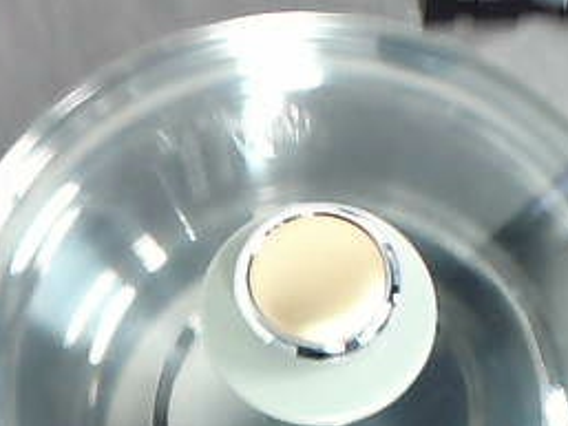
farther from viewpoint the spot at pixel (354, 179) vs the spot at pixel (23, 137):
spot at pixel (354, 179)
which farther the spot at pixel (434, 246) or the spot at pixel (317, 224):
spot at pixel (434, 246)
depth to the spot at pixel (200, 358) (cm):
43.6
the spot at pixel (237, 144) depth (from camera) (cm):
39.4
